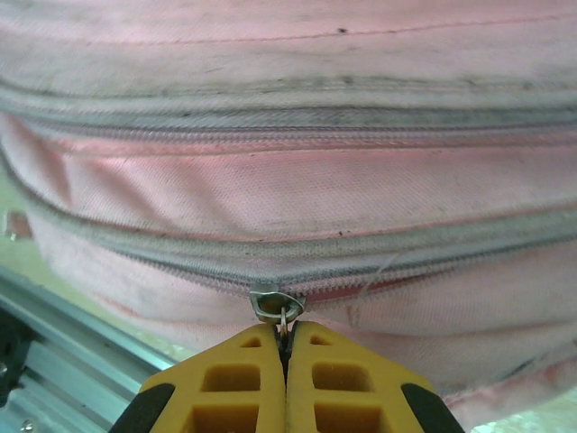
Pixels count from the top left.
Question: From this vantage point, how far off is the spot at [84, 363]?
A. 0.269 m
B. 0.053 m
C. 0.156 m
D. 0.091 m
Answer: A. 0.269 m

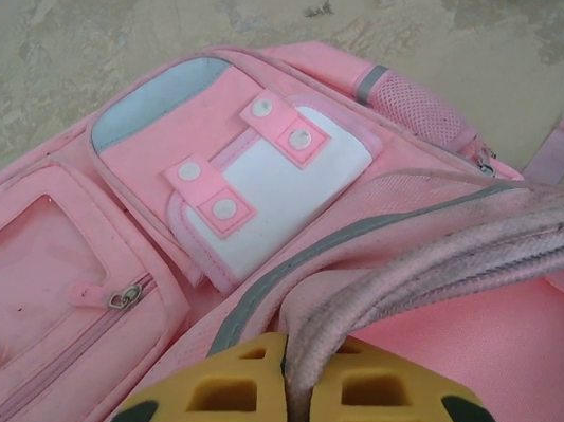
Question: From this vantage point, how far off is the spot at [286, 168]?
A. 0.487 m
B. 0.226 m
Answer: B. 0.226 m

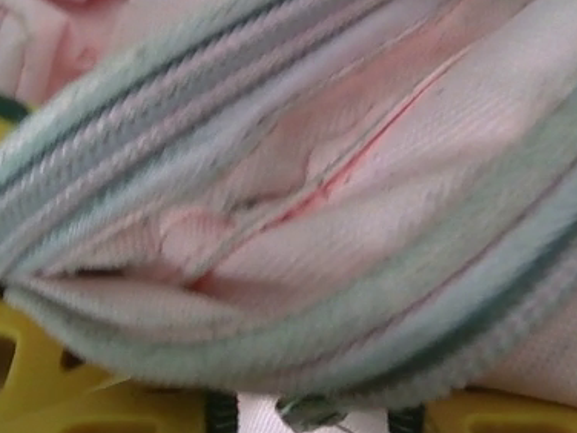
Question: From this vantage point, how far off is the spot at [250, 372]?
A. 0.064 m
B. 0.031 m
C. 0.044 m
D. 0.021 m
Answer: A. 0.064 m

